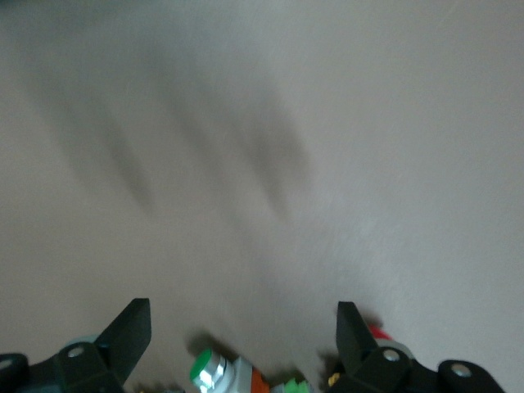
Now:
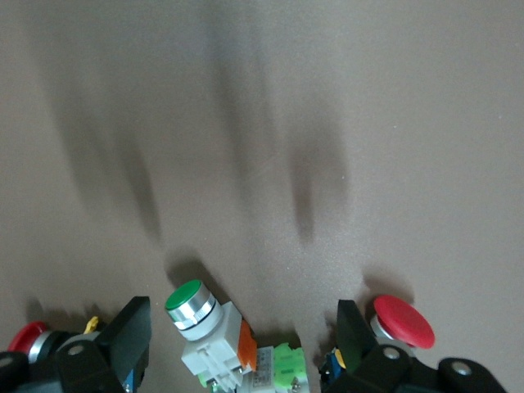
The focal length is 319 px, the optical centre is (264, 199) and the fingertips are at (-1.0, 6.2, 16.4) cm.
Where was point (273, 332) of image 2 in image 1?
[280, 373]
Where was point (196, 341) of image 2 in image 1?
out of view
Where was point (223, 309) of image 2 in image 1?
[234, 365]
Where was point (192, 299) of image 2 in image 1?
[207, 366]
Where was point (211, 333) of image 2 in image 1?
[226, 391]
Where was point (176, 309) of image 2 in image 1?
[197, 376]
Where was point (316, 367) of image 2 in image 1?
[323, 392]
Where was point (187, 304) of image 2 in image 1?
[204, 370]
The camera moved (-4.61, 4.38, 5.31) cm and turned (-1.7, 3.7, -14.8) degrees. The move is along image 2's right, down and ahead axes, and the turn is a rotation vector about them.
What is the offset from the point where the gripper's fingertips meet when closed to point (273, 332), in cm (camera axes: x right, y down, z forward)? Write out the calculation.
In image 1: (280, 373)
Lens distortion: small
Corrected for the turn = (280, 373) rotated by (1.7, -3.7, 14.8) degrees = (216, 357)
Disparity in x = 216 - 273 = -57 px
Pixels from centre = 216 - 264 = -48 px
Depth = (focal length * move right - pixels from centre * move ahead) / disparity = (319 * (-4.61) - (-48) * 5.31) / (-57) = (-1470.59 - (-254.88)) / (-57) = -1215.71 / (-57) = 21.3 cm
Right of the camera = (x - centre x) * depth / focal length = (273 - 264) * 21.3 / 319 = 0.6 cm
Down from the camera = (y - centre y) * depth / focal length = (332 - 199) * 21.3 / 319 = 8.9 cm
Offset = (right, down, depth) - fingertips = (0.6, 8.9, 21.3) - (-1.0, 6.2, 16.4) = (1.6, 2.7, 4.9) cm
Would closing now pinch that exact spot? no
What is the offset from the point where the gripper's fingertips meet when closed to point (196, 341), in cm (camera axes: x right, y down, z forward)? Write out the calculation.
In image 1: out of view, so can't triangulate
Depth ≈ 18.5 cm
Right of the camera = (x - centre x) * depth / focal length = (196 - 264) * 18.5 / 319 = -3.9 cm
Down from the camera = (y - centre y) * depth / focal length = (341 - 199) * 18.5 / 319 = 8.2 cm
Offset = (right, down, depth) - fingertips = (-3.9, 8.2, 18.5) - (-1.0, 6.2, 16.4) = (-2.9, 2.0, 2.1) cm
Would closing now pinch that exact spot? no
